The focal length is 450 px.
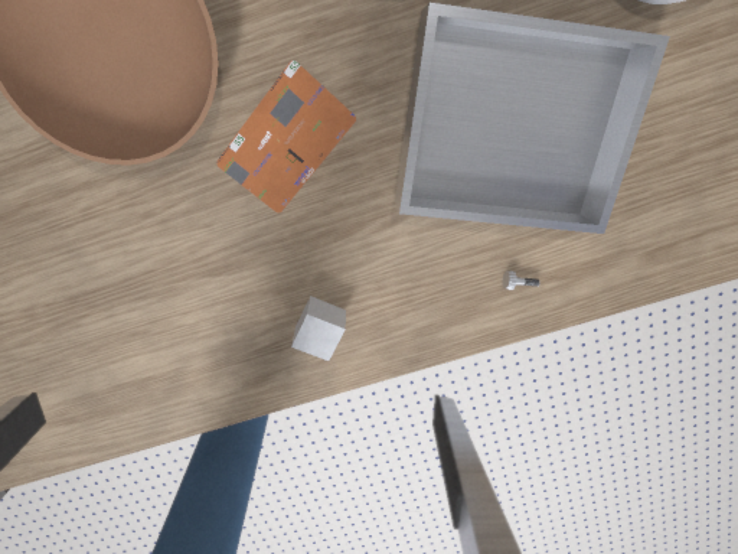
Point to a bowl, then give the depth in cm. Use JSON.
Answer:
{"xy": [110, 74], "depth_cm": 27.6}

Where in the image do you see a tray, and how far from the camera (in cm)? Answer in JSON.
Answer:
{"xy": [522, 117], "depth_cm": 29.8}

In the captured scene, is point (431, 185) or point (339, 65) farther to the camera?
point (431, 185)

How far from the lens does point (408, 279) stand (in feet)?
1.132

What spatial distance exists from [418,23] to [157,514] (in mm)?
1472

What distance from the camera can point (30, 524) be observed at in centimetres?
129.2

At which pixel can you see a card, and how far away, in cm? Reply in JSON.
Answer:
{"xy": [286, 137], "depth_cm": 29.9}

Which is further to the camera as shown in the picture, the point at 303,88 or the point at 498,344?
the point at 498,344

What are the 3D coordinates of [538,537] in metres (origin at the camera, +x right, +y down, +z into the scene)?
(0.534, 0.820, 1.413)

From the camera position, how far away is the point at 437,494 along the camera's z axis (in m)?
1.317

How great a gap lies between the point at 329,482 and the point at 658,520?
1.042 m

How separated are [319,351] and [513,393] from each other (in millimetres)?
980

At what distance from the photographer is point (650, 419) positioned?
123.9 centimetres

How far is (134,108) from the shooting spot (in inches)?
11.20

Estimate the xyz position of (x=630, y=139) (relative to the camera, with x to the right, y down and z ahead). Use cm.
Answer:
(16.4, -8.6, 28.1)

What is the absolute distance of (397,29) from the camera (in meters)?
0.277

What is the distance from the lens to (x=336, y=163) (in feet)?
1.010

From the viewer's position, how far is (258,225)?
32.3 centimetres

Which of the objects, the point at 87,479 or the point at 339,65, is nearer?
the point at 339,65

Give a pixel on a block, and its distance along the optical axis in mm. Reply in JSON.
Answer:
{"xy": [319, 328], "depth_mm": 324}

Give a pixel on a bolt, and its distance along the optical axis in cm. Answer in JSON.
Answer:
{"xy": [512, 279], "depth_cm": 33.4}

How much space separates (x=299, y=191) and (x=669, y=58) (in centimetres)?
25.8
